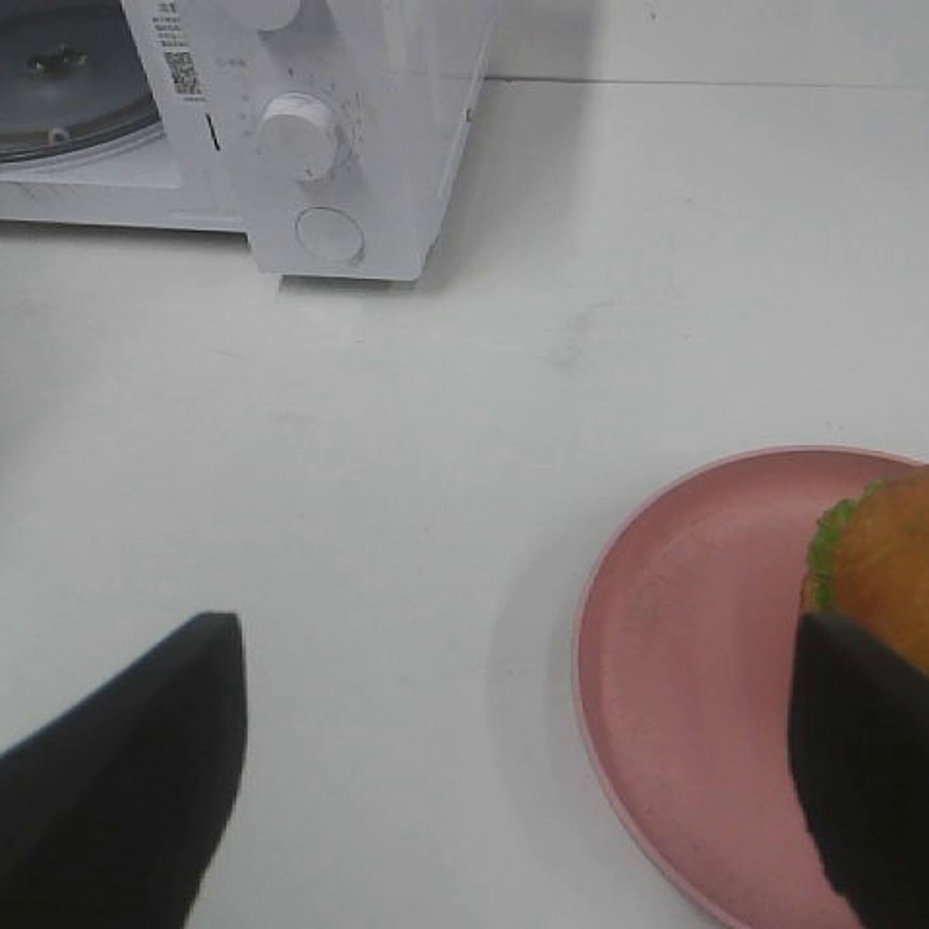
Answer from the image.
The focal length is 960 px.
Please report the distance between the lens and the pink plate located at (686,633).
The distance from the camera to the pink plate located at (686,633) is 38.3 centimetres.
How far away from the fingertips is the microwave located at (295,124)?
The microwave located at (295,124) sits 38.1 centimetres from the gripper's fingertips.
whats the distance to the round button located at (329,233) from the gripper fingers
The distance separating the round button located at (329,233) from the fingertips is 42.5 centimetres.
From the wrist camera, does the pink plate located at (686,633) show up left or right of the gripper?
With the gripper as reference, the pink plate located at (686,633) sits to the right.
